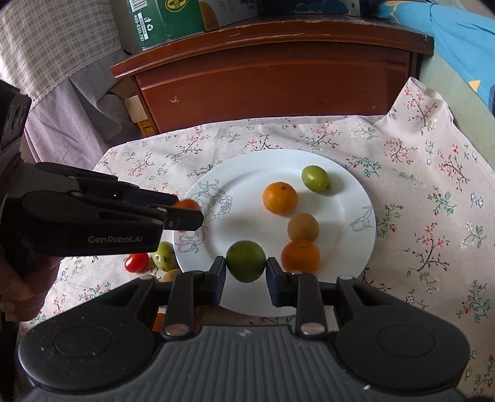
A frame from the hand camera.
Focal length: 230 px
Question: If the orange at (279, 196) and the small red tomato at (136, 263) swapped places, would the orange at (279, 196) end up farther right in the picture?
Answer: no

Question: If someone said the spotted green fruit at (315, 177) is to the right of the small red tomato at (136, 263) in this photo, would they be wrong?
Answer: no

